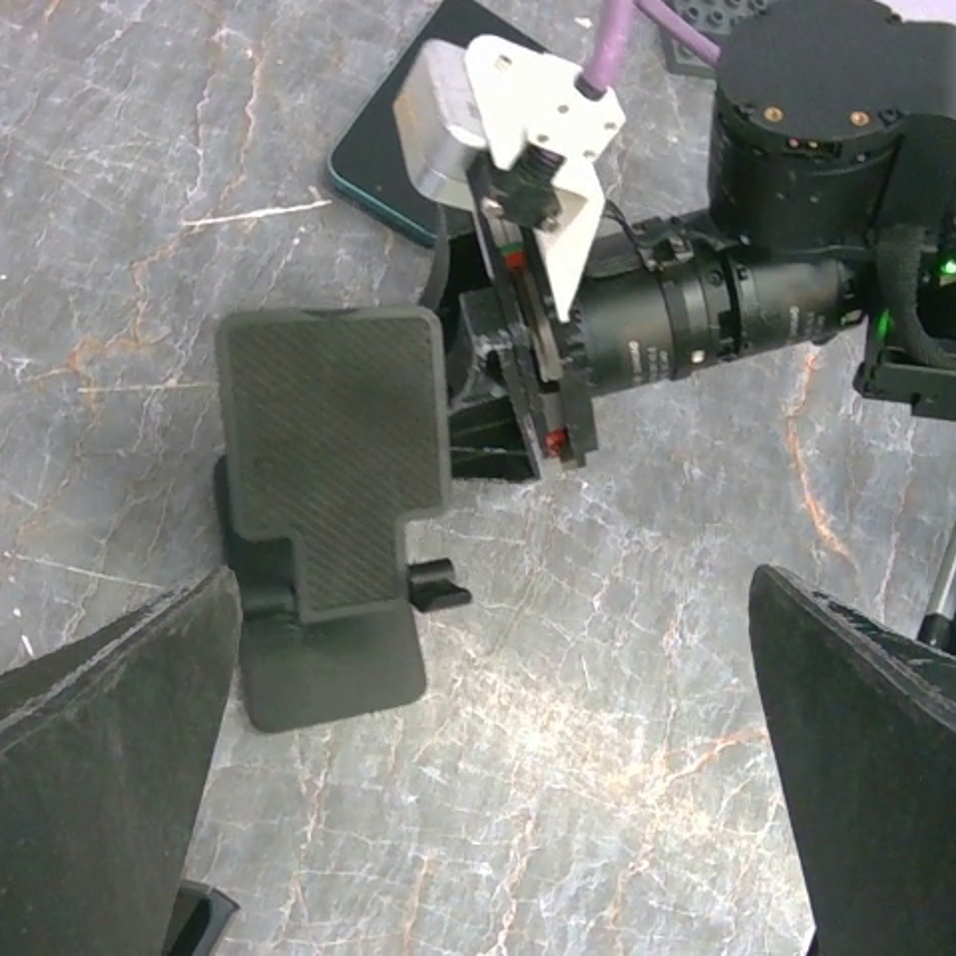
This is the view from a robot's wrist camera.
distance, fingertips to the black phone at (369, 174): 313 millimeters.
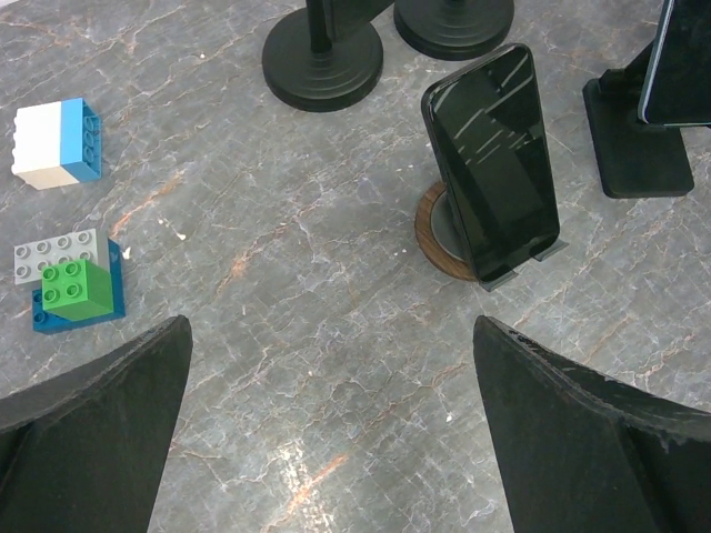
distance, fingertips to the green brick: 259 millimeters.
